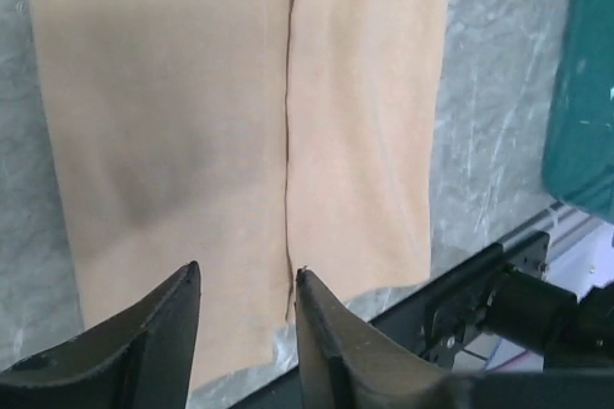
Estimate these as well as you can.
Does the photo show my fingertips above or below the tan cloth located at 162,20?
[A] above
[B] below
B
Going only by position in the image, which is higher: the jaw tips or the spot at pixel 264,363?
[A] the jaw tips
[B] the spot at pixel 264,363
A
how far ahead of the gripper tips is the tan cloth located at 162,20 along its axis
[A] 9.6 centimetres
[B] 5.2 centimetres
A
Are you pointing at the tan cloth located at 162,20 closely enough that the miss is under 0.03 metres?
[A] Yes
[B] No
B
